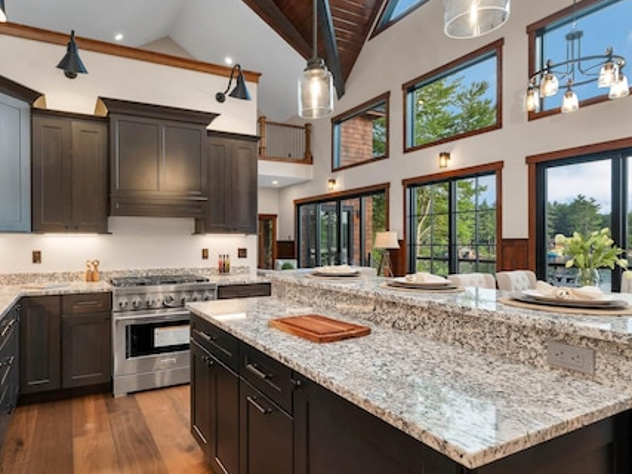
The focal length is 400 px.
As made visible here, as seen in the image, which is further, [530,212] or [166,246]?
[530,212]

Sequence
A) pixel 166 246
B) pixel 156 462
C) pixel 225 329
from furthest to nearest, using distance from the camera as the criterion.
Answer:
pixel 166 246
pixel 156 462
pixel 225 329

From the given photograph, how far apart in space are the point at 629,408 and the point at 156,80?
14.8ft

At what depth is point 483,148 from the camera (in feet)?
19.8

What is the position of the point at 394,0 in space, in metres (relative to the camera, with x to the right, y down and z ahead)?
(1.27, -4.08, 7.32)

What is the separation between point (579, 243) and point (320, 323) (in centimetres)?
187

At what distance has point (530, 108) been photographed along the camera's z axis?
4675 millimetres

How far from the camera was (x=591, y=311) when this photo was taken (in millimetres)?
1441

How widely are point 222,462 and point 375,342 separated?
3.46 ft

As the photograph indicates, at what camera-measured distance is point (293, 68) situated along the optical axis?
297 inches

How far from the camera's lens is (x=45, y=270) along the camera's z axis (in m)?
3.47

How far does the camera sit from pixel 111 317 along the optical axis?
10.6 feet

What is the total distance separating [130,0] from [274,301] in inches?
230

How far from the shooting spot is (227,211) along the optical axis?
14.3ft

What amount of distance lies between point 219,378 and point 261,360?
509 mm

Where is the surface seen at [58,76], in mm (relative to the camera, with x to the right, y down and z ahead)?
(-2525, -1572, 3579)

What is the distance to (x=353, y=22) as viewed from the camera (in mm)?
7512

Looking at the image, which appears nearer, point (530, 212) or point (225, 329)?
point (225, 329)

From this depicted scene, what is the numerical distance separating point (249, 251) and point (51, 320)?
230cm

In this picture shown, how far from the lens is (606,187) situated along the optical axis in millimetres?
5024

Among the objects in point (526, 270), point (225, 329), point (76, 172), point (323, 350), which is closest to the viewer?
point (323, 350)

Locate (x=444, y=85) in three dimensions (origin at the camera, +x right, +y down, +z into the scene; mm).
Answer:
(1936, -2363, 6703)

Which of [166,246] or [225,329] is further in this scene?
[166,246]
